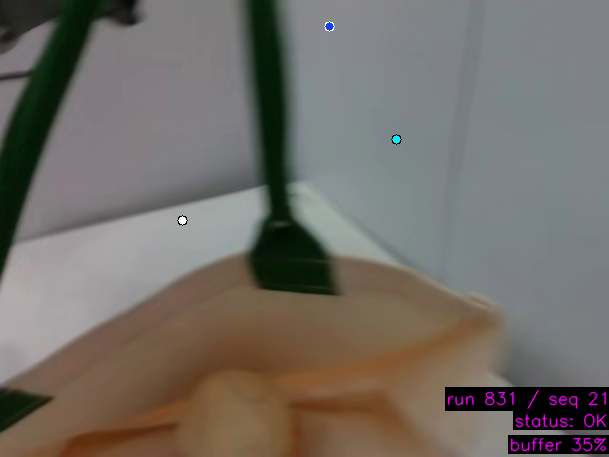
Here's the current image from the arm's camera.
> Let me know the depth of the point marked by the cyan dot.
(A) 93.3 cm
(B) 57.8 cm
(B)
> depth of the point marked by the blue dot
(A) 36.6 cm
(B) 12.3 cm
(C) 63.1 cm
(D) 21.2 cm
(C)
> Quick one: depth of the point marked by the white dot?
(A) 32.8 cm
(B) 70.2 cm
(B)
